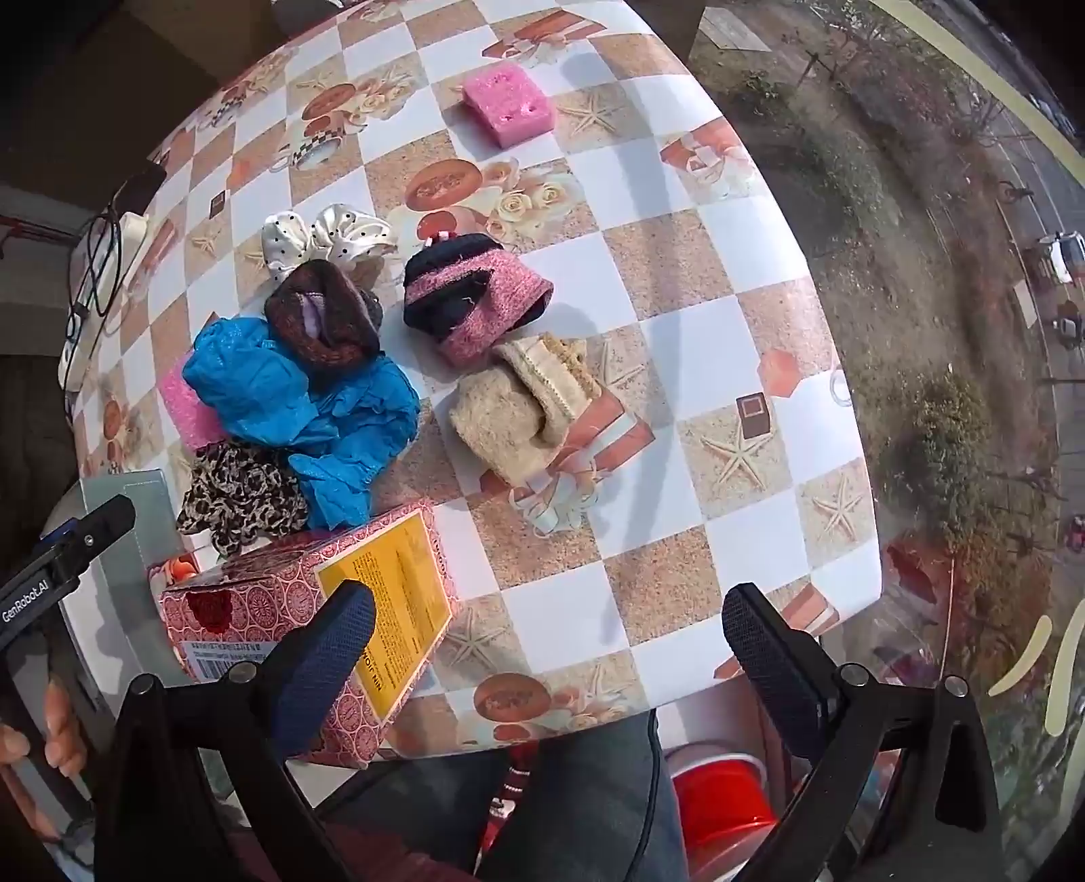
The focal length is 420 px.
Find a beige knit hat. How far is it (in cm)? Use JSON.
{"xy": [514, 412], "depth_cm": 19.2}
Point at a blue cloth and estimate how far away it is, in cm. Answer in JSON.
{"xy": [348, 430], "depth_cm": 21.9}
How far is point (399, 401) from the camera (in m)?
0.213
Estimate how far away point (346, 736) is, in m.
0.105
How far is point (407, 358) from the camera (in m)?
0.240
